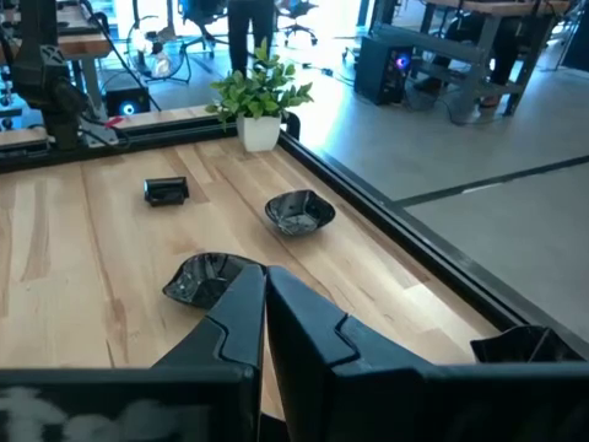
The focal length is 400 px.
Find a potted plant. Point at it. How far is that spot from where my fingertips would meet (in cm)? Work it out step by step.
Where the fingertips would meet: at (273, 285), depth ≈ 10.9 cm
Potted plant: at (257, 97), depth ≈ 63.9 cm
Forward = object depth - fingertip depth = 63.9 - 10.9 = 53.0 cm
Right of the fingertips ≈ 2.5 cm
Down from the fingertips ≈ -21.0 cm
Straight-line distance = √(forward² + right² + down²) = √(53.0² + 2.5² + (-21.0)²) = 57.1 cm
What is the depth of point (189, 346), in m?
0.06
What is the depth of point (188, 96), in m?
3.48
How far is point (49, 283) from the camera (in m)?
0.44
